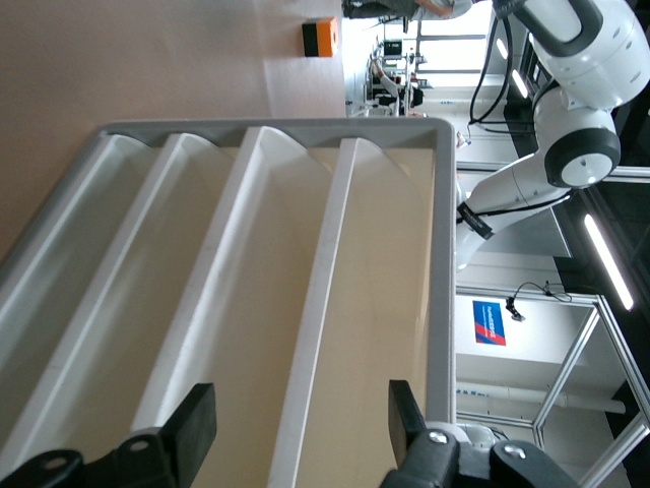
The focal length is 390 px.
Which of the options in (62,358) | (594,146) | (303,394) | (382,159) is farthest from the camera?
(594,146)

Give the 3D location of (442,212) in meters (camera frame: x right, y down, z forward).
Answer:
(0.066, -0.020, 0.226)

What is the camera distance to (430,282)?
204 mm

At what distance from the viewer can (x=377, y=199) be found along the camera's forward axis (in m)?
0.262

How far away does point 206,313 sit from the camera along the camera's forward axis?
21.6cm

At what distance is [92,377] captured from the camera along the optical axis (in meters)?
0.223

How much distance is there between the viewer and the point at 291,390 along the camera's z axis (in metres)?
0.186

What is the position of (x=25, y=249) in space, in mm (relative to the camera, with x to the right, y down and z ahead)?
(-205, 1, 264)

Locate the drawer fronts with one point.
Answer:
[274,306]

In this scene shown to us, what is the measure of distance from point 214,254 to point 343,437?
12.0 centimetres

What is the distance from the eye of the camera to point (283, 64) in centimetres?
76.2

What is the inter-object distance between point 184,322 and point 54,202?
16.6 cm

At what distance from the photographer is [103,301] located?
23.6 centimetres

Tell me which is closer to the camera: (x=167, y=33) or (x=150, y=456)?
(x=150, y=456)

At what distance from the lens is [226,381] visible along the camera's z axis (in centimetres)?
21.8

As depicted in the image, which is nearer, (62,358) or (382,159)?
(62,358)

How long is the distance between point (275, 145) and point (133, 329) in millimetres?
152

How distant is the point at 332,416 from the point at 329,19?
885mm
